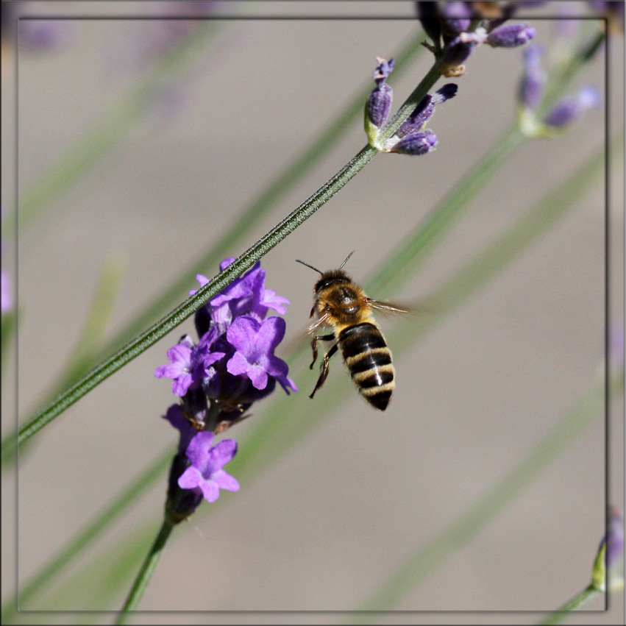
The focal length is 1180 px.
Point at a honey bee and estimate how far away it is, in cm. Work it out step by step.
Position in the image: (352, 334)
Edges: (304, 262), (383, 409)
Span in pixels = sqrt((383 - 304)**2 + (409 - 262)**2) = 167 px
True span ~ 1.7 cm
Distance = focal length * true span / span in pixels = 1180 * 1.7 / 167 = 12.0 cm
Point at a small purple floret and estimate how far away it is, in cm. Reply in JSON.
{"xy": [209, 466], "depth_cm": 9.6}
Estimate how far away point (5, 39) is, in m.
0.126
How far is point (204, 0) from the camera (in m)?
0.154
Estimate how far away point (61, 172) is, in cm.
15.1
